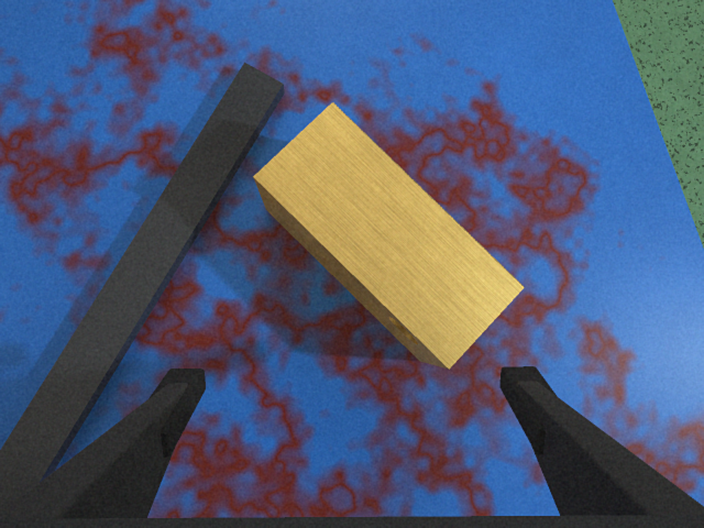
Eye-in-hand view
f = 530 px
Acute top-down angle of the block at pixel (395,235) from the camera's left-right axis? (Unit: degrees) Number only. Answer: 44
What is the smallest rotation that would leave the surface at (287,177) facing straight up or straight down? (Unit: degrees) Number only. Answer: 0
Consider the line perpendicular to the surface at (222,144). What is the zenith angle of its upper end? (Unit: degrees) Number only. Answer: 0
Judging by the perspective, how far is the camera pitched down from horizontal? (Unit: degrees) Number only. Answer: 82
